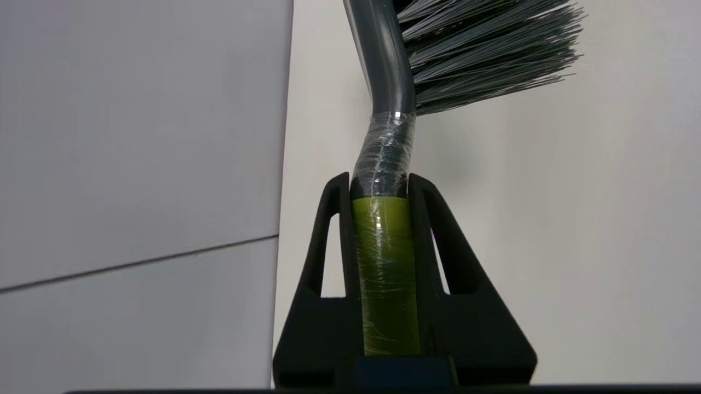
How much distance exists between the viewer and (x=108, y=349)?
11.25 inches

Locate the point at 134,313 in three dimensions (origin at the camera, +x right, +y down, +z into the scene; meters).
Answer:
(-0.190, 0.096, 0.300)

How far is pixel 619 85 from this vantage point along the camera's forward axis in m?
0.234

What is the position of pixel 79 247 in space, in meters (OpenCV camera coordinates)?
(-0.207, 0.034, 0.261)

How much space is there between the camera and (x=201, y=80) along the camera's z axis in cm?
32.6

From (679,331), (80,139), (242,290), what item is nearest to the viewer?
(679,331)

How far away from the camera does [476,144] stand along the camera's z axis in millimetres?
289

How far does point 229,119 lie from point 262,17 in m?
0.117

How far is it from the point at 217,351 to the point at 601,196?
14.94 inches

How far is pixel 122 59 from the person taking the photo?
27.0 centimetres

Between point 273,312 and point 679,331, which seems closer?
point 679,331

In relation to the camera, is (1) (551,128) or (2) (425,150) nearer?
(1) (551,128)

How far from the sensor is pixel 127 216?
0.286 meters

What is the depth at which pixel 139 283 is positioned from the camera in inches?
11.83

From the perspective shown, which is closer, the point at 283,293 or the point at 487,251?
the point at 487,251

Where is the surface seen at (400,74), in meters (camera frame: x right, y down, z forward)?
(0.016, -0.046, 0.127)

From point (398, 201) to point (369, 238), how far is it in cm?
1.5

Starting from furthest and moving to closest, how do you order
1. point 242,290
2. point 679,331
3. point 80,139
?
point 242,290
point 80,139
point 679,331

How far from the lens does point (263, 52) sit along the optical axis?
37.9 centimetres

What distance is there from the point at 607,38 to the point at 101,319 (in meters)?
0.428

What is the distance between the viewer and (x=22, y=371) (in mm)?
243

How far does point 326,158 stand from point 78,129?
0.689 ft

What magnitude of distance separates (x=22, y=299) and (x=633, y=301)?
41.4 cm
